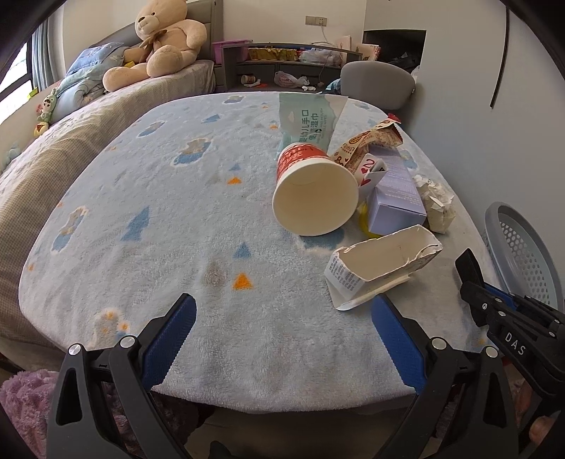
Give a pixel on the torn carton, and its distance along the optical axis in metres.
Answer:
[381, 267], 0.126 metres

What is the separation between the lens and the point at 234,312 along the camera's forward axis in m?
0.150

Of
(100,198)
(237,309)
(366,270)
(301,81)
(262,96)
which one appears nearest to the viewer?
(366,270)

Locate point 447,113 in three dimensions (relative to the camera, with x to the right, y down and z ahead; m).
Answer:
(0.614, -0.480, 0.533)

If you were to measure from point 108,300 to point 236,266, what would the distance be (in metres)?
0.128

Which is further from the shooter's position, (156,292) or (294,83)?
(294,83)

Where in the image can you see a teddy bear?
[159, 42]

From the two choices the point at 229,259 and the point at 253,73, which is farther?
the point at 253,73

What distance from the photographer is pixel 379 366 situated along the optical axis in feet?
0.412

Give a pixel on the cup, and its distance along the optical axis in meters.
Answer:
[314,198], 0.169 meters

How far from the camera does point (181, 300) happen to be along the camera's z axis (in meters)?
0.099

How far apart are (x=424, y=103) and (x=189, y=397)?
111.9cm

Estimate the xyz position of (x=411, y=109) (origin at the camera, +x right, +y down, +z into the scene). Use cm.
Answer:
(61.0, -62.6, 76.2)

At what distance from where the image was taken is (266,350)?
13.4cm

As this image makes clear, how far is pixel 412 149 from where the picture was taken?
33.9 centimetres

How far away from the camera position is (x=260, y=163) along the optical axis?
271 mm

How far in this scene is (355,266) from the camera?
125mm

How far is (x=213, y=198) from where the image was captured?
225mm

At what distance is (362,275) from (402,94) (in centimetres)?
103.8

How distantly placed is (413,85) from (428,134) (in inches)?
10.11
